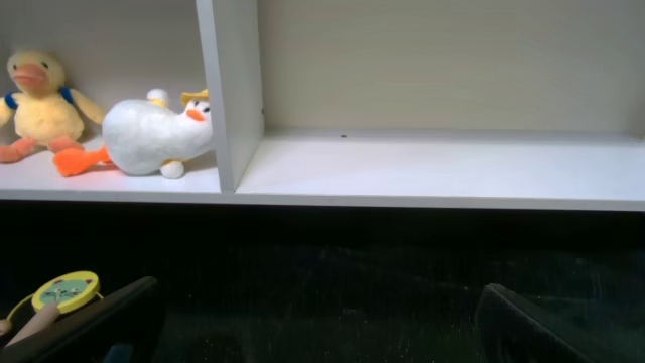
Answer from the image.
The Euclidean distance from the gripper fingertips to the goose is 283 mm.
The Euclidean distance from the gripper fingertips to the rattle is 314 mm.
